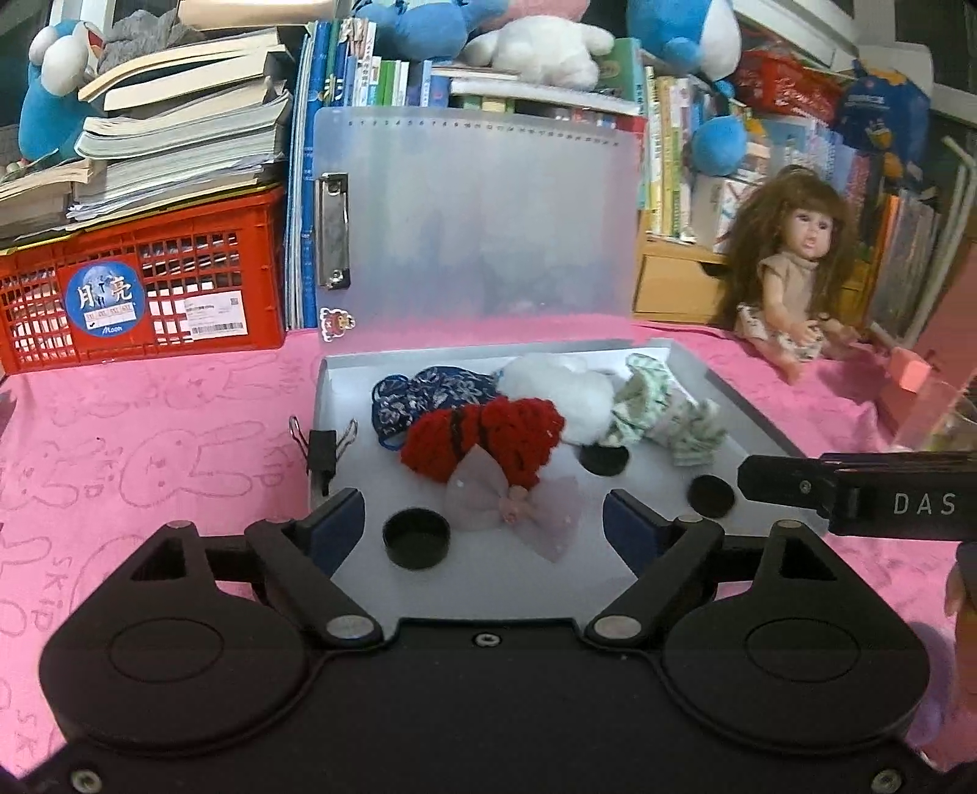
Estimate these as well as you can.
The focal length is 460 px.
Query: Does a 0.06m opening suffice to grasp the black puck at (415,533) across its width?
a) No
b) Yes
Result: b)
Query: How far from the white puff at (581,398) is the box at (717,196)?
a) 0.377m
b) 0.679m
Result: a)
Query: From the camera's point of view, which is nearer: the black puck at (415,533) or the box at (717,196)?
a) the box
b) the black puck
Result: b)
